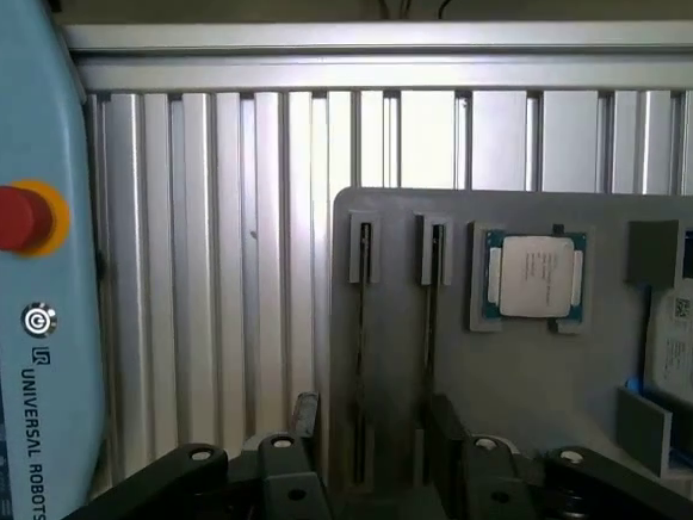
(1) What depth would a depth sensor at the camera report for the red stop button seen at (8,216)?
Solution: 19.9 cm
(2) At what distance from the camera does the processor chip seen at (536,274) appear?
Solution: 24.5 cm
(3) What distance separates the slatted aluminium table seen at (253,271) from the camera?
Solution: 26.6 cm
